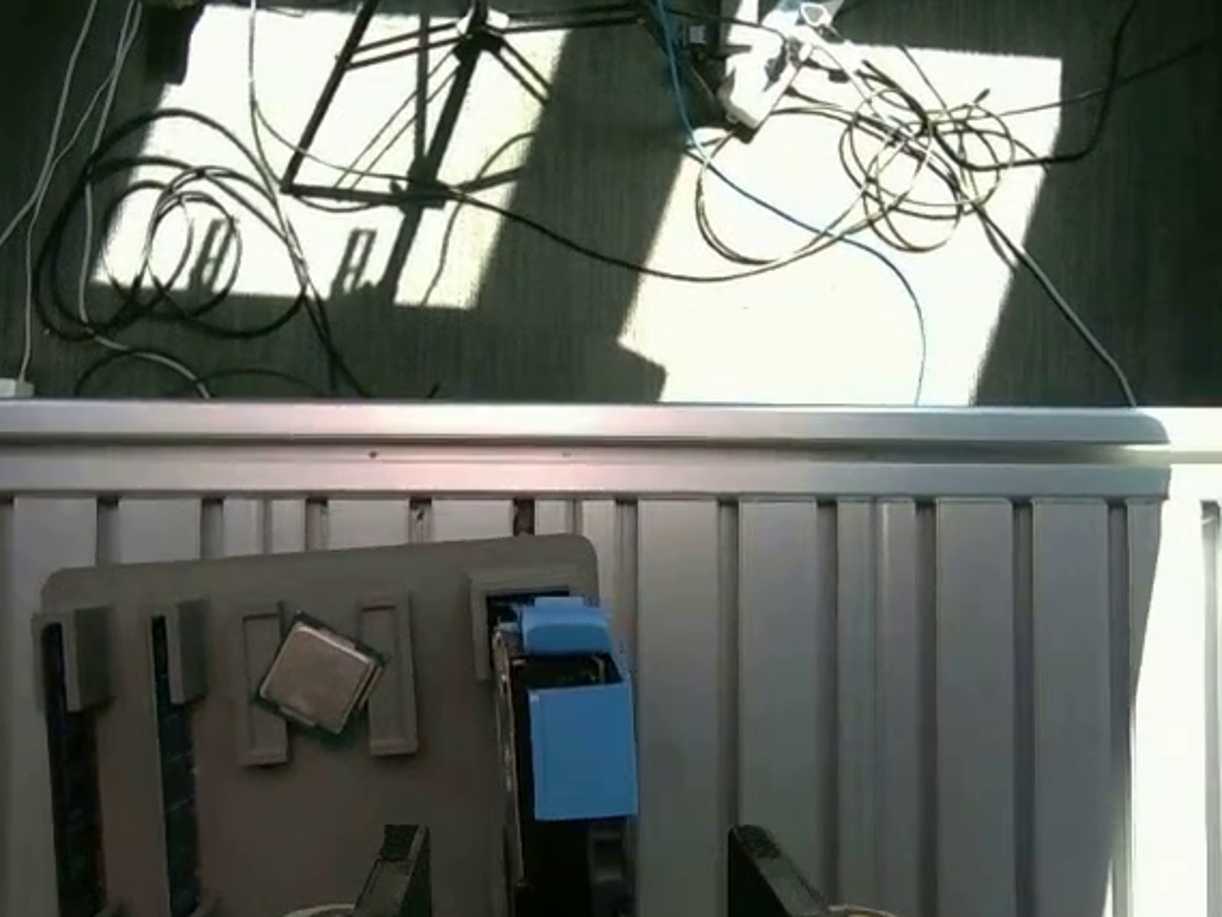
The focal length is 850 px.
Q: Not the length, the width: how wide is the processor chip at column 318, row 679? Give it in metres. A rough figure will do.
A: The physical width of the processor chip at column 318, row 679 comes out to 0.04 m.
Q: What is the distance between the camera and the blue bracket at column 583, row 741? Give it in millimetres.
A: The range from the camera to the blue bracket at column 583, row 741 is 168 mm.
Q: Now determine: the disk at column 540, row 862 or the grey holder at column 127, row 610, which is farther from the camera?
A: Of the pair the disk at column 540, row 862 and the grey holder at column 127, row 610, the one farther out is the grey holder.
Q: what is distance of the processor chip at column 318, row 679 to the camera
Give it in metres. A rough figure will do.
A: The processor chip at column 318, row 679 has a depth from the camera of 0.30 m.
